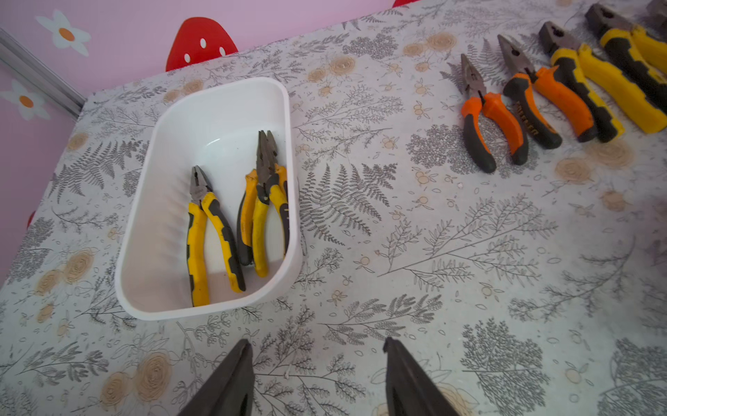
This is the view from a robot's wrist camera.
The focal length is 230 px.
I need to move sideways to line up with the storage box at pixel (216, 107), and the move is 14 cm to the left.
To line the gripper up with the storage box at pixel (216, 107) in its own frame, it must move 7 cm up.
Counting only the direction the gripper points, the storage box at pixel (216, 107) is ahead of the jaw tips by 26 cm.
